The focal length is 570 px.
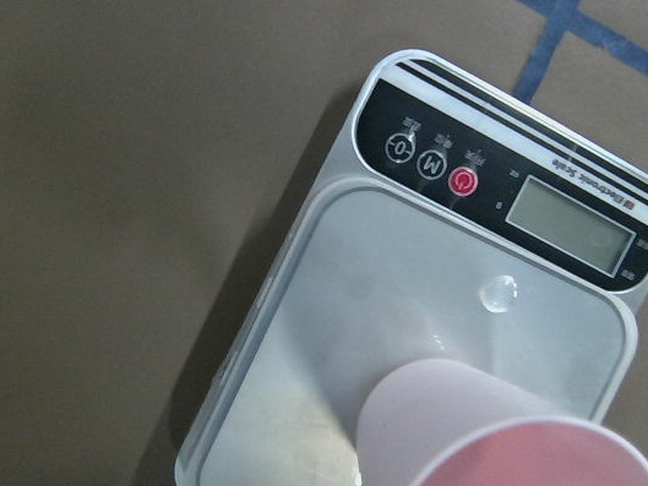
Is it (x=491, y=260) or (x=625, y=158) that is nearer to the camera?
(x=491, y=260)

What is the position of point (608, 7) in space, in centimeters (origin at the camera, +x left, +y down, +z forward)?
(-12.5, -10.4, 24.7)

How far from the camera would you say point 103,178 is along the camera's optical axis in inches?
9.12

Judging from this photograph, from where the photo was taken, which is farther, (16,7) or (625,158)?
(625,158)

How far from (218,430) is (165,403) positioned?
0.032 metres

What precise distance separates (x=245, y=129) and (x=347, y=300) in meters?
0.082

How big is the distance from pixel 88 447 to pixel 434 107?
0.658ft

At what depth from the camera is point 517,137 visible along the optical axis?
0.228 metres

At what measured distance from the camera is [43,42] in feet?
0.734

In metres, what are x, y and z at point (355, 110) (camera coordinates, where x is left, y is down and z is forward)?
(-0.012, -0.052, 0.221)

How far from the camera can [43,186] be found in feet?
0.753

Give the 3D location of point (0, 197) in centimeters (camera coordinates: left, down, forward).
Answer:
(12.9, -1.8, 22.8)

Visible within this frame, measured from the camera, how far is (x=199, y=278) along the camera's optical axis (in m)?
0.240

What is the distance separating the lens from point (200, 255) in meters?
0.239

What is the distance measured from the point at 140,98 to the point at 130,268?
0.070m

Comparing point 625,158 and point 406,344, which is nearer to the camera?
point 406,344

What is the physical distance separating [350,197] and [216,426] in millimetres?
104

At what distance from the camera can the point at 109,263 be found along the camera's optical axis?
0.236m

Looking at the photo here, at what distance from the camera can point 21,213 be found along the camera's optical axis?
0.230 m

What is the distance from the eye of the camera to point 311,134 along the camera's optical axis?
239 mm
